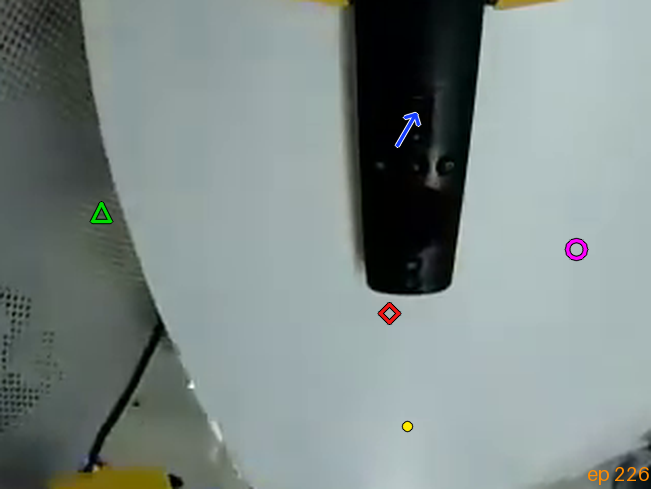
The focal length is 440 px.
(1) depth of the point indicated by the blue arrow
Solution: 4.7 inches
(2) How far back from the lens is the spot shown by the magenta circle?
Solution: 7.2 inches
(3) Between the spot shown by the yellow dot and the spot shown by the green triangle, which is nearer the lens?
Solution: the spot shown by the green triangle
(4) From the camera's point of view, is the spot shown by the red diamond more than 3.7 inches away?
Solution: yes
